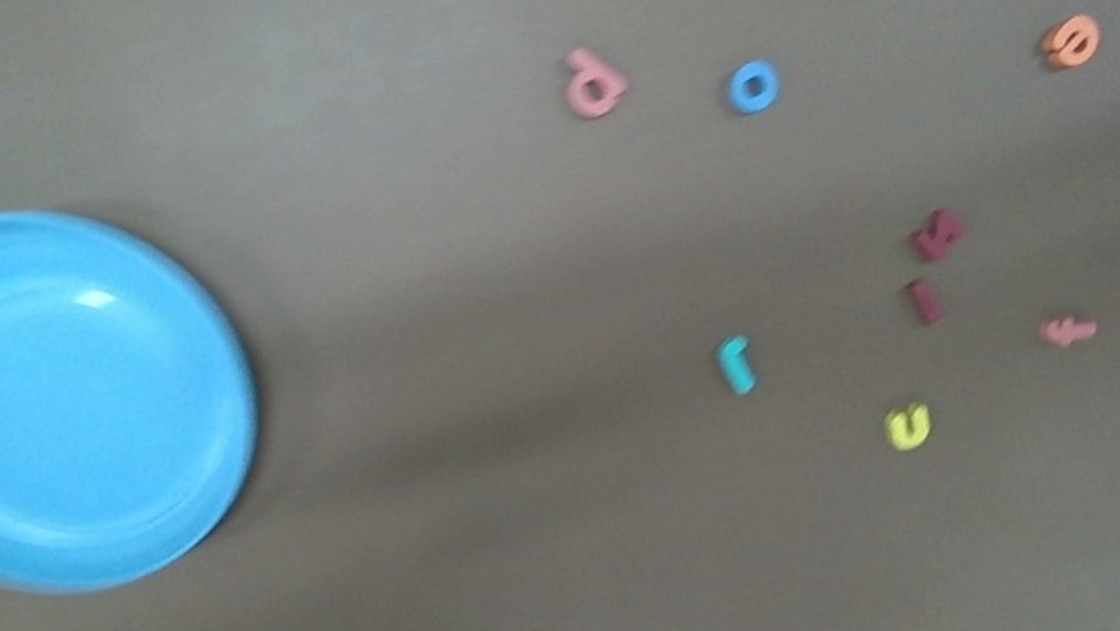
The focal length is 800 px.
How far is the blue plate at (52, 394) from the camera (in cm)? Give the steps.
Actual size ≈ 20.0 cm
Edge pixels: (53, 214), (53, 591)
Apparent size = 591 - 214 = 377 px
Depth = focal length · actual size / apparent size = 800 · 20.0 / 377 = 42.4 cm
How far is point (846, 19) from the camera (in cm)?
42.9
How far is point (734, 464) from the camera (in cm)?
48.8
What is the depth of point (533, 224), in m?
0.433
